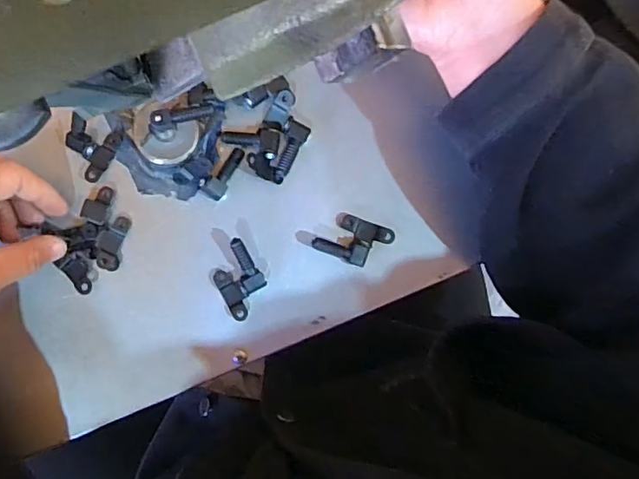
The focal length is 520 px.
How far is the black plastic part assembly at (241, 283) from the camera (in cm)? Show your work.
Edges: (235, 237), (241, 321)
Actual size ~ 5.3 cm
Apparent size = sqrt((241 - 235)**2 + (321 - 237)**2) = 84 px
Depth = focal length * actual size / apparent size = 520 * 5.3 / 84 = 32.8 cm
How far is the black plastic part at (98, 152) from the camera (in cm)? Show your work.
Edges: (113, 130), (92, 183)
Actual size ~ 3.5 cm
Apparent size = sqrt((113 - 92)**2 + (183 - 130)**2) = 57 px
Depth = focal length * actual size / apparent size = 520 * 3.5 / 57 = 31.9 cm
